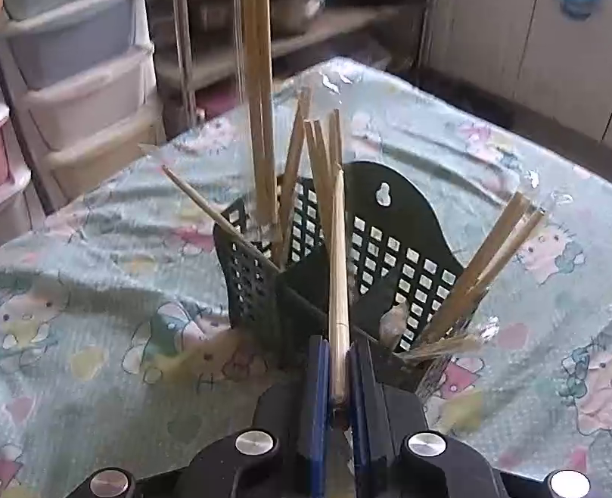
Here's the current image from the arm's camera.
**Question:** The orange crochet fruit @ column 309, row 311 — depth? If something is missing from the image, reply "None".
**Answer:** None

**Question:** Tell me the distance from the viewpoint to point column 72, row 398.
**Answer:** roughly 33.5 centimeters

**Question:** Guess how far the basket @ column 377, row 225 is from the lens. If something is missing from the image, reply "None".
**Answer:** roughly 31.1 centimeters

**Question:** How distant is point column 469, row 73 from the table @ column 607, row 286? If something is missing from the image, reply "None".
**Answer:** roughly 159.3 centimeters

